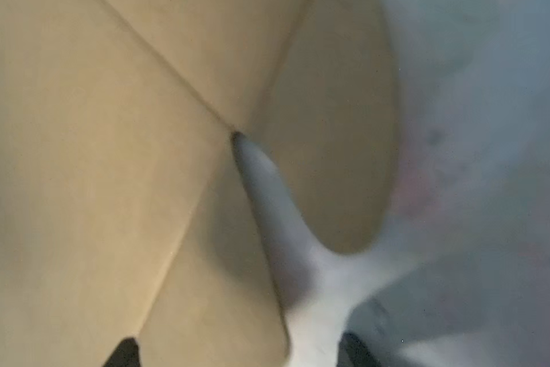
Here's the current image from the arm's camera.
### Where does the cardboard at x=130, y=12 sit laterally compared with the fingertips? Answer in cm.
left: 3.1 centimeters

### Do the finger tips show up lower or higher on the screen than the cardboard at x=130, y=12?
lower

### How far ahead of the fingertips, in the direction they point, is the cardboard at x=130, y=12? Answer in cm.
6.6 centimeters

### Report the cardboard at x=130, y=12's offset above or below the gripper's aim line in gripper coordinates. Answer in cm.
up: 6.4 centimeters

